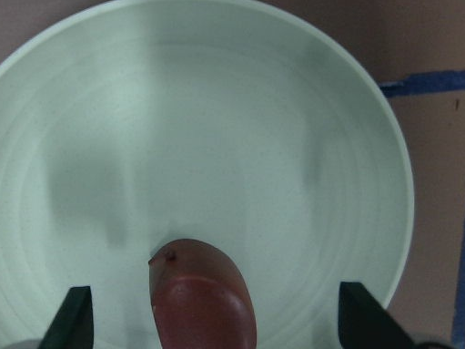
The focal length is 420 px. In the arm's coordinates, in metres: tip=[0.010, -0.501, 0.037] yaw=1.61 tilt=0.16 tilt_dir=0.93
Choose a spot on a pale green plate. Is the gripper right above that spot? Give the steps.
Pale green plate: at (160, 118)
Going straight down, the gripper lands at: (211, 294)
Gap right in the picture ≈ -0.015 m
Gap up in the picture ≈ 0.064 m
Picture right, in the arm's axes = (cos(yaw), sin(yaw)) = (cos(1.61), sin(1.61)) = (-0.039, 0.999)
Picture up, in the arm's axes = (-sin(yaw), cos(yaw)) = (-0.999, -0.039)
Move = gap right * picture right + gap up * picture up = -0.015 * (-0.039, 0.999) + 0.064 * (-0.999, -0.039) = (-0.063, -0.017) m
New position = tip + move = (0.010, -0.501) + (-0.063, -0.017) = (-0.053, -0.518) m
Length of the move = sqrt((-0.063)^2 + (-0.017)^2) = 0.065 m
Lined up (within 0.02 m)? 0.065 >= 0.02, so no
